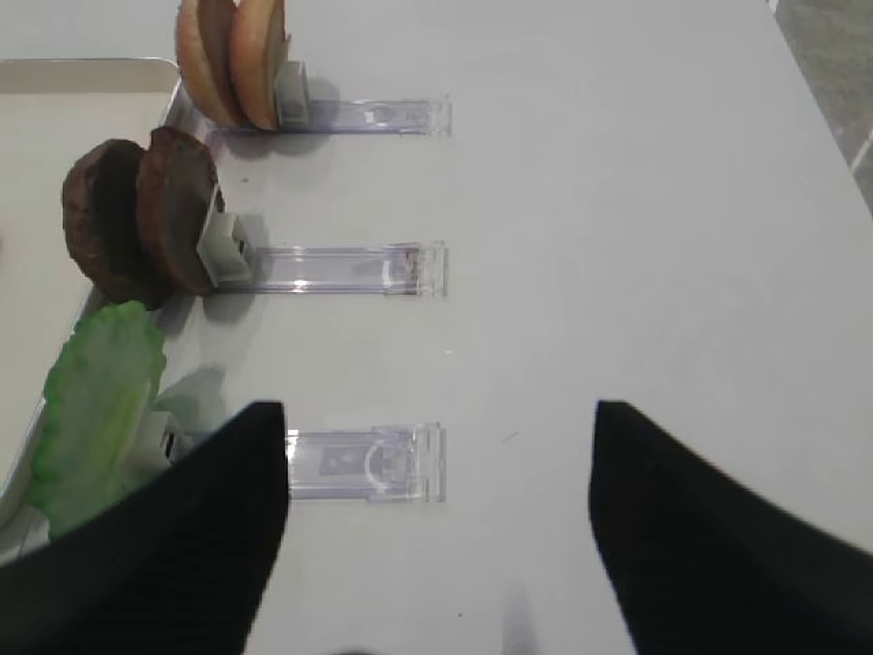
TCP lateral offset to the lettuce located at [97, 411]: left by 134 mm
the lettuce located at [97, 411] along-axis distance ahead of gripper: 127 mm
